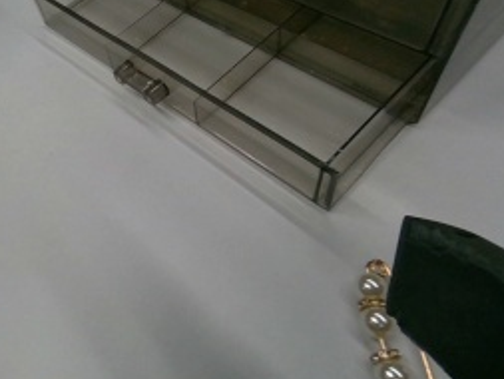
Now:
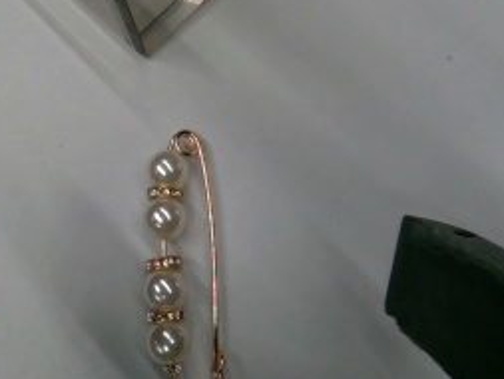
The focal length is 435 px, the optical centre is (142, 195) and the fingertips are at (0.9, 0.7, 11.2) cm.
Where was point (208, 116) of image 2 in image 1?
[385, 250]
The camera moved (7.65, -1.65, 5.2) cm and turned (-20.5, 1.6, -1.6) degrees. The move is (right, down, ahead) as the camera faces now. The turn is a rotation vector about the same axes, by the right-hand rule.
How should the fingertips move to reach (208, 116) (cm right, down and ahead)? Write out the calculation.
Match in image 1: (385, 250)
Lens distortion: small
Corrected for the turn = (385, 250) rotated by (20.5, -1.6, 1.6) degrees = (374, 99)
Parallax in x = 374 - 208 = 166 px
Pixels from centre = 374 - 142 = 232 px
Depth = (focal length × move right - pixels from centre × move ahead) / parallax = (435 × 7.65 - 232 × 5.2) / 166 = (3327.75 - 1206.4) / 166 = 2121.35 / 166 = 12.8 cm
Right of the camera = (x - centre x) × depth / focal length = (208 - 142) × 12.8 / 435 = 1.9 cm
Down from the camera = (y - centre y) × depth / focal length = (116 - 195) × 12.8 / 435 = -2.3 cm
From the fingertips = (right, down, depth) - fingertips = (1.9, -2.3, 12.8) - (0.9, 0.7, 11.2) = (1.0, -3.0, 1.6) cm
Would closing now pinch that exact spot? no
